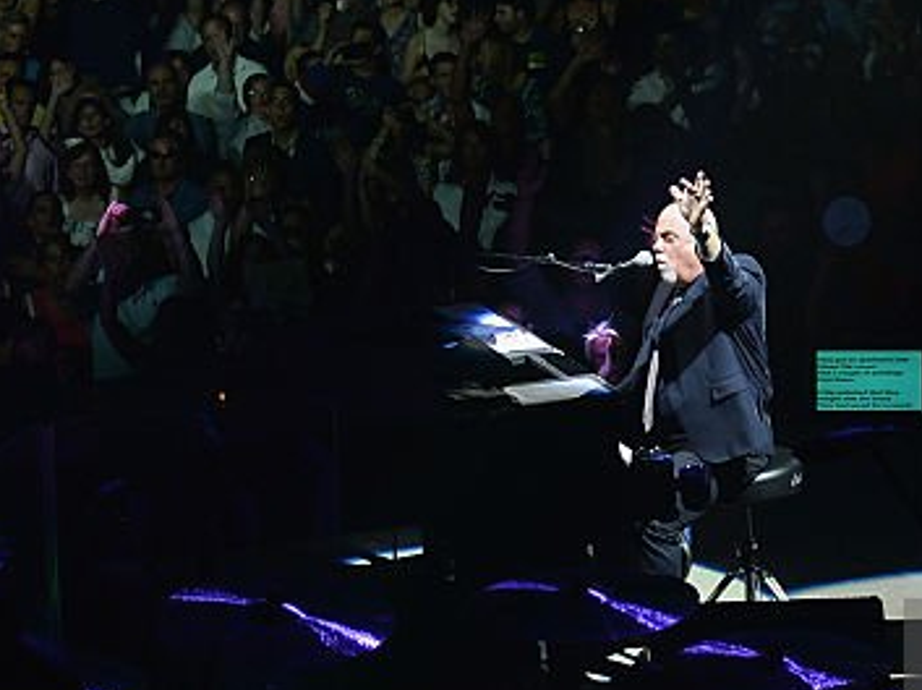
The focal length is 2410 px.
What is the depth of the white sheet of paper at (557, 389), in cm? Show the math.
Edge pixels: (507, 397), (605, 384)
Real size: about 36.6 cm
Size in the image = sqrt((605 - 507)^2 + (397 - 384)^2) = 99 px
Depth = focal length * real size / size in the image = 2410 * 36.6 / 99 = 891.0 cm
